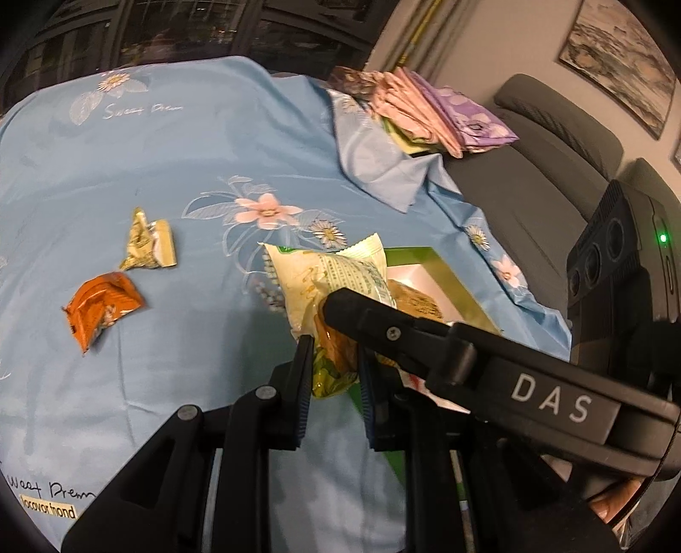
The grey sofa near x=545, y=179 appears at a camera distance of 57.9 centimeters.
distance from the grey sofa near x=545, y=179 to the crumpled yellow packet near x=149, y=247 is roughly 95.1 centimeters
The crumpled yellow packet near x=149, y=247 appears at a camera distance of 21.9 centimeters.
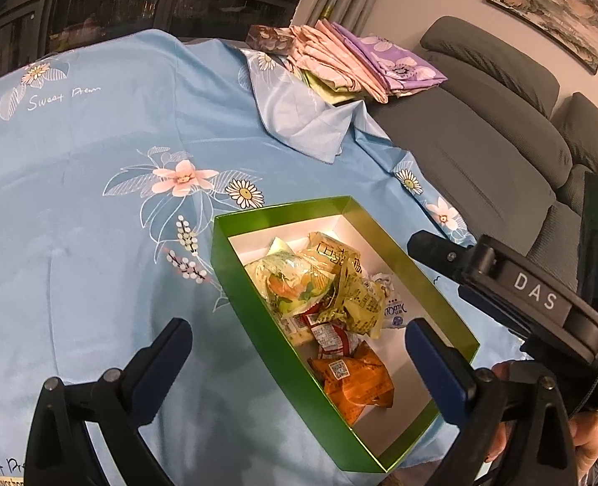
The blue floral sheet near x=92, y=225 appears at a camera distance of 25.5 centimeters.
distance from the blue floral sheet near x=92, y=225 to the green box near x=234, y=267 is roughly 22.2 centimeters
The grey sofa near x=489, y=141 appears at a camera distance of 53.8 centimeters.
